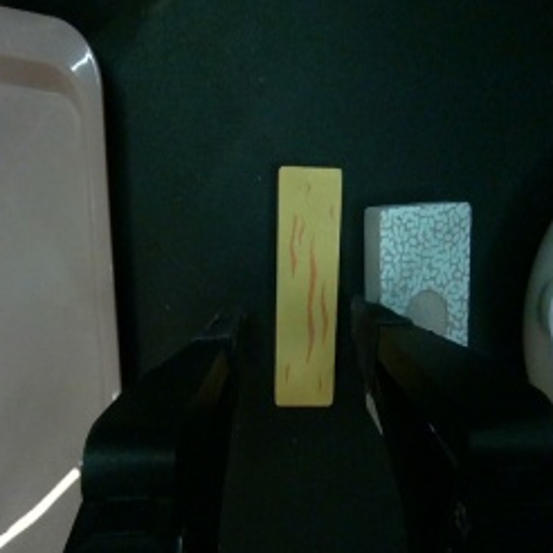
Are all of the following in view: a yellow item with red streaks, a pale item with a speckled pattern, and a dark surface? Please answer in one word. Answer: Yes
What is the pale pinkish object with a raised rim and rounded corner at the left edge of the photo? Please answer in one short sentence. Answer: It appears to be a tray.
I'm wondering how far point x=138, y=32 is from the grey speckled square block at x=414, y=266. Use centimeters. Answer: About 13.1 cm
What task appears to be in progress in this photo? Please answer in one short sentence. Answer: The gripper appears to be positioned to grasp the yellow block between its fingers.
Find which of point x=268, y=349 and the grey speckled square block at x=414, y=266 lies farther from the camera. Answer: Point x=268, y=349
